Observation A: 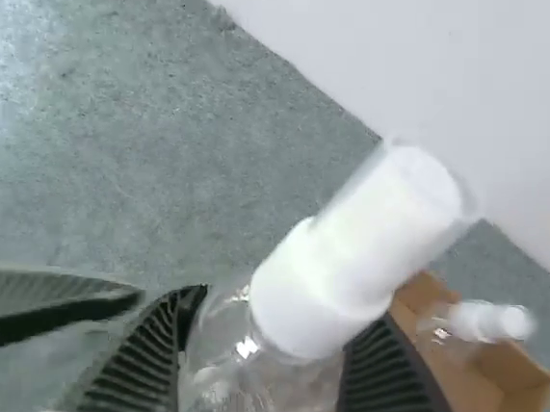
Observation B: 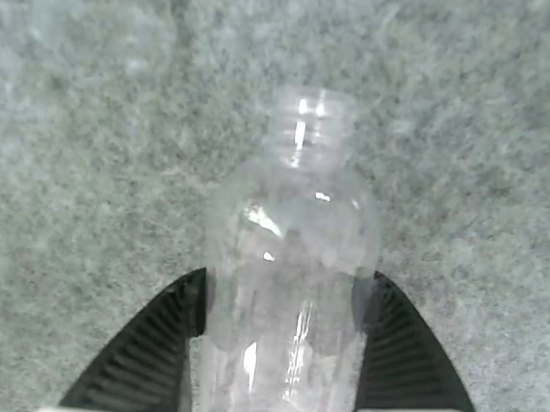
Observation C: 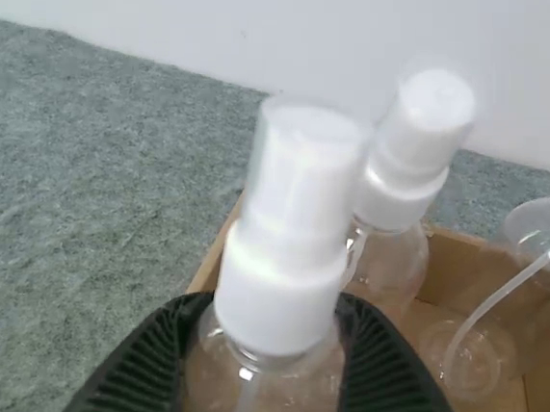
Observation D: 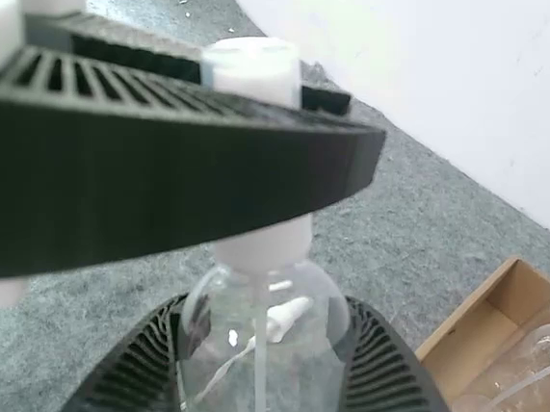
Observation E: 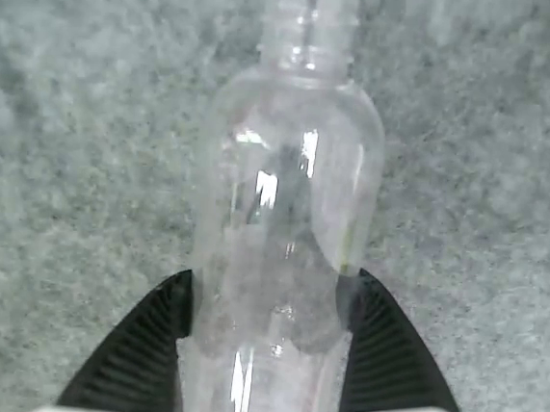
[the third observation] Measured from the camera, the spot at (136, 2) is 34.3 centimeters away.
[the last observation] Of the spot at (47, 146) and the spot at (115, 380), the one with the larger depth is the spot at (47, 146).
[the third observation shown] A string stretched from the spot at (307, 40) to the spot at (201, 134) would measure 10.3 centimeters.
